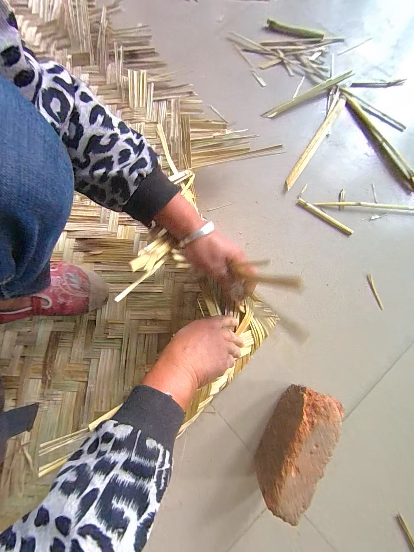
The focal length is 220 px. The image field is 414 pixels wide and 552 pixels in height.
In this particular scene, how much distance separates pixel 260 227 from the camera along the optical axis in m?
0.47

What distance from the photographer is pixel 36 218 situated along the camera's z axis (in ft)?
0.45

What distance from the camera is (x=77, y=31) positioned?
1.717 feet

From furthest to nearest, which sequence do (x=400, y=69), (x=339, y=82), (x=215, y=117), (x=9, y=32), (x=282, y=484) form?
1. (x=400, y=69)
2. (x=339, y=82)
3. (x=215, y=117)
4. (x=282, y=484)
5. (x=9, y=32)

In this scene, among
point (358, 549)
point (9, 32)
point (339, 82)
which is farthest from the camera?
point (339, 82)

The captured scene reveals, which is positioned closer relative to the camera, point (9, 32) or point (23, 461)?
point (9, 32)

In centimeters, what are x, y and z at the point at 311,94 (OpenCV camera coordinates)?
(26.6, -46.3, 56.3)

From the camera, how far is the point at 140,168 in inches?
10.00

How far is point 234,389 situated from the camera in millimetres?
409

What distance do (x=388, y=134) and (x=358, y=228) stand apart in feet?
1.08

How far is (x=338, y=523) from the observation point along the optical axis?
38.7 cm

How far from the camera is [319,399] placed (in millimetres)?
319

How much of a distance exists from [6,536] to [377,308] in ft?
1.86

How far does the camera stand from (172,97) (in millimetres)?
518

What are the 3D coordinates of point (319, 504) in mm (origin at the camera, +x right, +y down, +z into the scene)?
(209, 425, 411)

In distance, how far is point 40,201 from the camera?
5.36 inches

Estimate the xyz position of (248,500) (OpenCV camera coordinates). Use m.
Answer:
(0.069, 0.378, 0.372)

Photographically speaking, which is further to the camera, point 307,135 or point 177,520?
point 307,135

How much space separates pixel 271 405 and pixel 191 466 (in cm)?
17.0

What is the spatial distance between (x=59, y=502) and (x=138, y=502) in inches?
2.28

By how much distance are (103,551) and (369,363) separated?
1.522 feet

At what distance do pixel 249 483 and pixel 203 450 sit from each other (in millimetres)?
95
